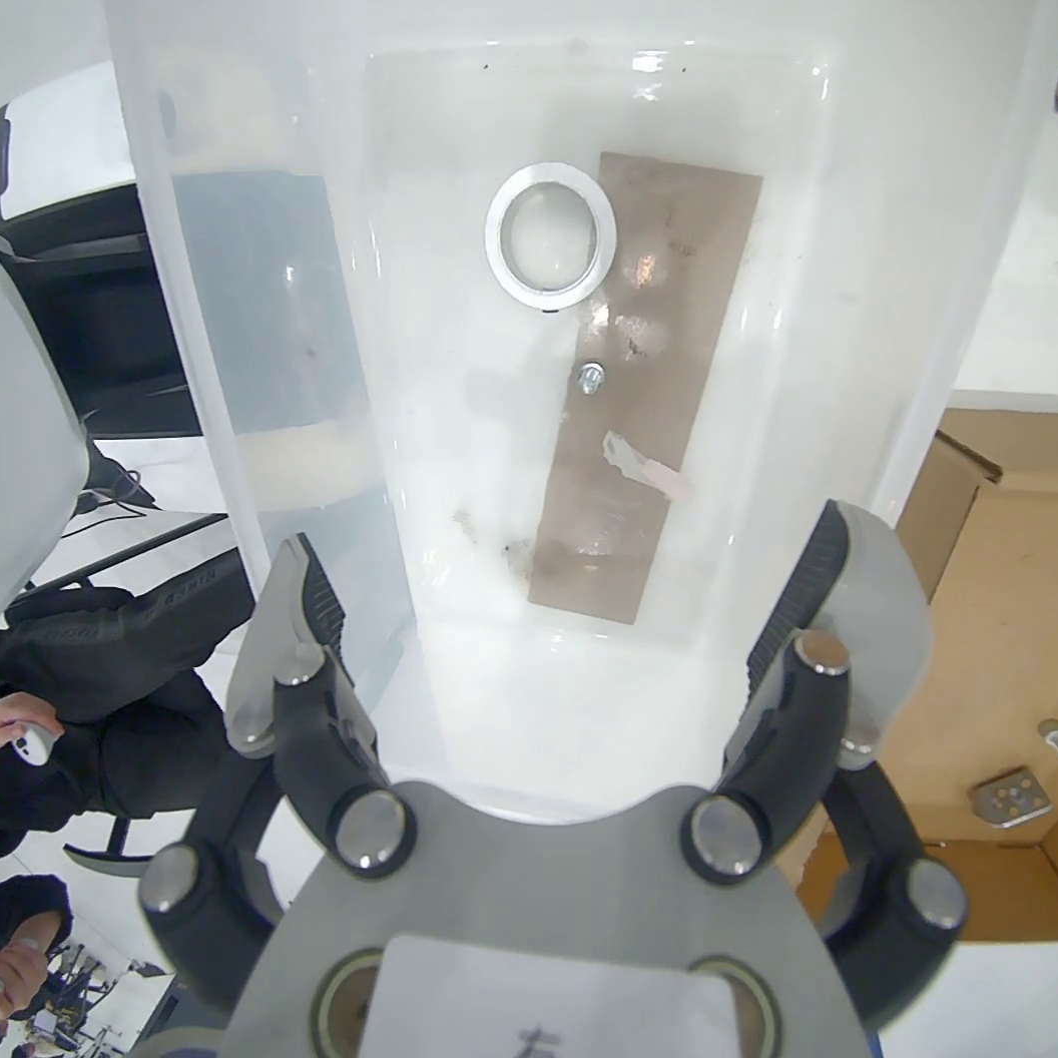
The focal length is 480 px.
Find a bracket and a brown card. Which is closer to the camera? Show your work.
Bracket: pixel (1011, 796), depth ≈ 27.7 cm
Brown card: pixel (677, 331), depth ≈ 20.0 cm
Depths: 20.0 < 27.7
Closer: brown card
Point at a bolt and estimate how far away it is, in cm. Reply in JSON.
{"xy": [593, 378], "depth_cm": 21.3}
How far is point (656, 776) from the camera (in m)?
0.339
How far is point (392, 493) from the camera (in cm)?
25.5
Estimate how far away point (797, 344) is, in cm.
19.7
